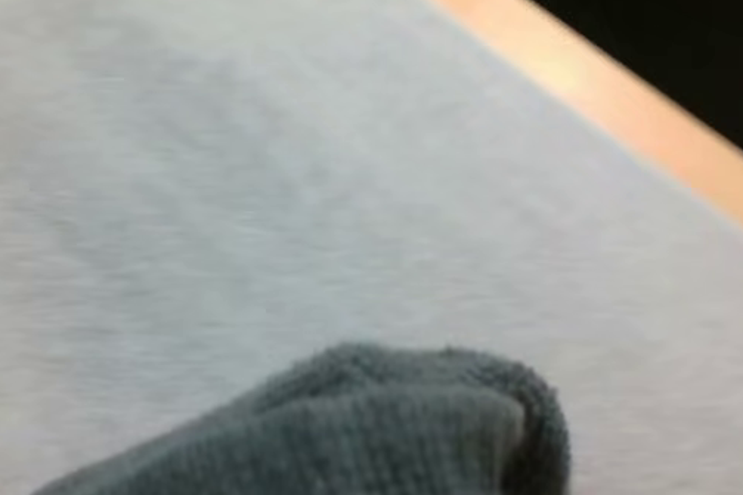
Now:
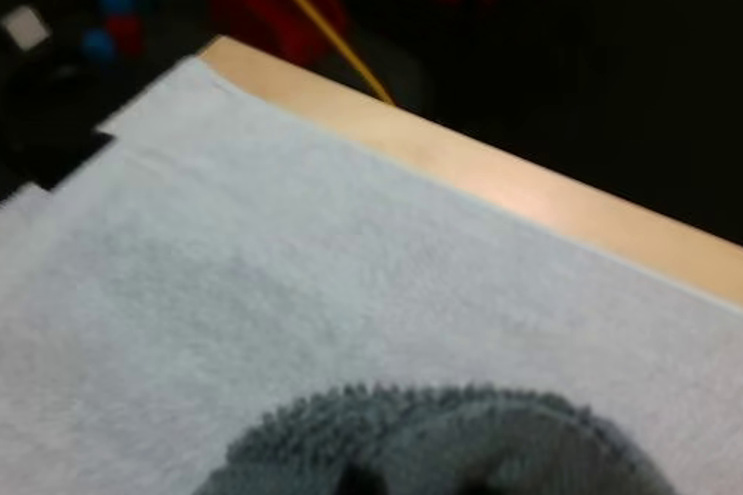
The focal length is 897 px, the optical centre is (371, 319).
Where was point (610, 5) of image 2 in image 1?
out of view
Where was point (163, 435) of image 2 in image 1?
[110, 238]
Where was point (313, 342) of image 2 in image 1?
[298, 176]
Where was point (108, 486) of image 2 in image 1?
[38, 280]
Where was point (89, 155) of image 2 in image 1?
out of view
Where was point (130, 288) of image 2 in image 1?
[103, 67]
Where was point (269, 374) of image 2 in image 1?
[242, 200]
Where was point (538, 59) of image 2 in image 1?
out of view
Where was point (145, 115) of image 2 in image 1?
out of view
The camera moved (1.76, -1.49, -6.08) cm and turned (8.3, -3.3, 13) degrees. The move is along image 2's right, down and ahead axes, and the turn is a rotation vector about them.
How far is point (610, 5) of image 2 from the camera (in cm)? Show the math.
Match in image 1: out of view, so can't triangulate
Depth ≈ 114.3 cm
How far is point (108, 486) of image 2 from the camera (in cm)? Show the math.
Match in image 1: (38, 280)
Lens distortion: small
With the camera's turn undone = (38, 280) rotated by (-8.3, 3.3, -13) degrees = (107, 478)
Disparity in y = 478 - 486 = -8 px, too small to triangulate
Depth ≈ 55.8 cm
